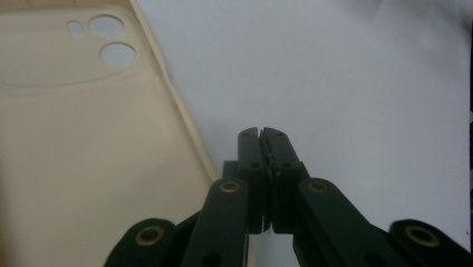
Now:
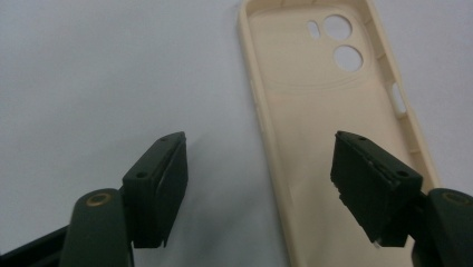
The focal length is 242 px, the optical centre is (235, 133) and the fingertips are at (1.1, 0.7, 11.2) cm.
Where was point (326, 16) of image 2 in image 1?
[93, 16]
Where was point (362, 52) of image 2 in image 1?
[135, 48]
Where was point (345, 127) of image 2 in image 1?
[110, 122]
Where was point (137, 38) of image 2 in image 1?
out of view
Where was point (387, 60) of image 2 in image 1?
[153, 52]
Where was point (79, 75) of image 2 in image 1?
out of view
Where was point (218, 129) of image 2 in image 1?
out of view
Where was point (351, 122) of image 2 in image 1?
[119, 117]
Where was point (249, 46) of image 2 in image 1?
out of view
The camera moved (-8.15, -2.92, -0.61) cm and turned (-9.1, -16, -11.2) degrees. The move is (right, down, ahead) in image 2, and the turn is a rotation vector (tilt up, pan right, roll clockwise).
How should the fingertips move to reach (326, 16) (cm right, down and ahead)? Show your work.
Same point in image 1: (93, 16)
Lens distortion: small
Corrected for the turn = (93, 16) rotated by (9.1, 16, 11.2) degrees = (191, -39)
Disparity in x = 191 - 326 = -135 px
Pixels from centre = 191 - 235 = -44 px
Depth = (focal length * move right - pixels from centre * move ahead) / disparity = (242 * (-8.15) - (-44) * (-0.61)) / (-135) = (-1972.3 - 26.84) / (-135) = -1999.14 / (-135) = 14.8 cm
Right of the camera = (x - centre x) * depth / focal length = (326 - 235) * 14.8 / 242 = 5.6 cm
Down from the camera = (y - centre y) * depth / focal length = (16 - 133) * 14.8 / 242 = -7.2 cm
From the fingertips = (right, down, depth) - fingertips = (5.6, -7.2, 14.8) - (1.1, 0.7, 11.2) = (4.5, -7.9, 3.6) cm
Between the fingers? no
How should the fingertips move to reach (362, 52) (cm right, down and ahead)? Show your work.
Same point in image 1: (135, 48)
Lens distortion: small
Corrected for the turn = (135, 48) rotated by (9.1, 16, 11.2) degrees = (225, -3)
Disparity in x = 225 - 362 = -137 px
Pixels from centre = 225 - 235 = -10 px
Depth = (focal length * move right - pixels from centre * move ahead) / disparity = (242 * (-8.15) - (-10) * (-0.61)) / (-137) = (-1972.3 - 6.1) / (-137) = -1978.4 / (-137) = 14.4 cm
Right of the camera = (x - centre x) * depth / focal length = (362 - 235) * 14.4 / 242 = 7.6 cm
Down from the camera = (y - centre y) * depth / focal length = (52 - 133) * 14.4 / 242 = -4.8 cm
From the fingertips = (right, down, depth) - fingertips = (7.6, -4.8, 14.4) - (1.1, 0.7, 11.2) = (6.5, -5.5, 3.2) cm
Between the fingers? no
